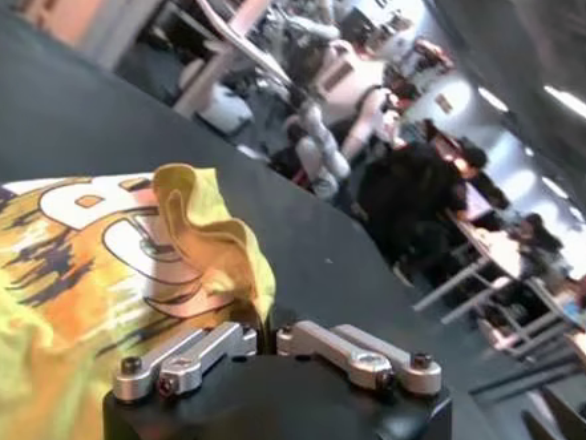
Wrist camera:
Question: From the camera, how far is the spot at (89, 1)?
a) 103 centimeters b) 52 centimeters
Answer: a) 103 centimeters

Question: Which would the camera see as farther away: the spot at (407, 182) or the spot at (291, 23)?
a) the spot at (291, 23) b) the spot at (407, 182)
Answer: b) the spot at (407, 182)

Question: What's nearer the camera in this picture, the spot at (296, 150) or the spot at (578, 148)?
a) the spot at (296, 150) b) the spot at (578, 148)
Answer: a) the spot at (296, 150)

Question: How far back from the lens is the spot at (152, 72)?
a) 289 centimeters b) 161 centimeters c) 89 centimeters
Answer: a) 289 centimeters

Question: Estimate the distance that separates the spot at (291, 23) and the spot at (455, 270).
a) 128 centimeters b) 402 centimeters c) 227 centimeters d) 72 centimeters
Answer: c) 227 centimeters

